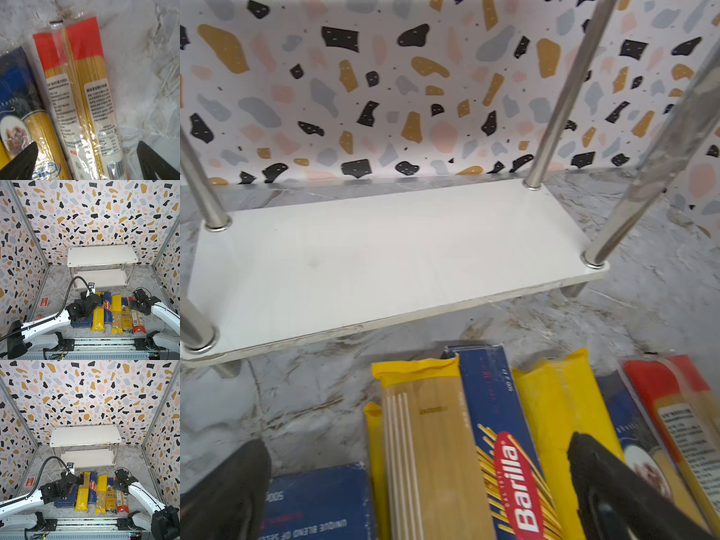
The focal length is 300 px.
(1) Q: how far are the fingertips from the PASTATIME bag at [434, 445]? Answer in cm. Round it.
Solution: 19 cm.
